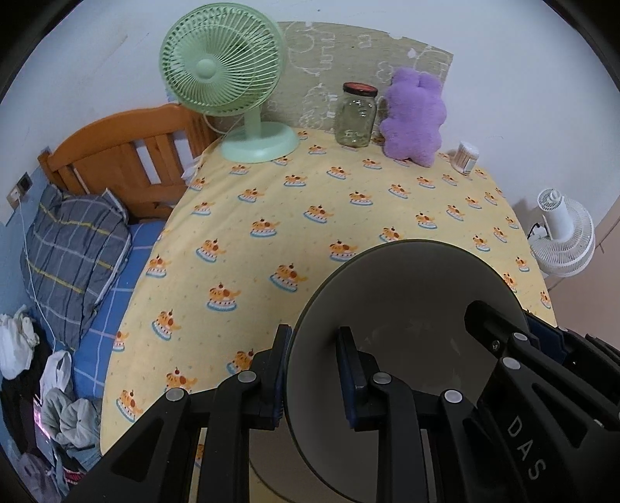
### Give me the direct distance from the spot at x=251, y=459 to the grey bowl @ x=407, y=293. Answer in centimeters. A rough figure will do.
21 centimetres.

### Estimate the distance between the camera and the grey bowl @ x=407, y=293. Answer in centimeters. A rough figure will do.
12 centimetres.

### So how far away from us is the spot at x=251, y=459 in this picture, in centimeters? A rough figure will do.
18 centimetres.

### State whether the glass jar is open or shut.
The glass jar is shut.

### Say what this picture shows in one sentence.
The picture shows a black gripper at a round grey object over a cloth-covered table in a bedroom, with several household items at the back of the table.

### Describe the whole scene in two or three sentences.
A table covered with a yellow patterned cloth holds a green fan, a glass jar, a purple plush toy and a small white container, with a large round grey object close to the camera between black gripper fingers. To the left is a wooden bed frame with a plaid pillow, blue bedding and a pile of clothes. A small white fan is at the right, near the wall.

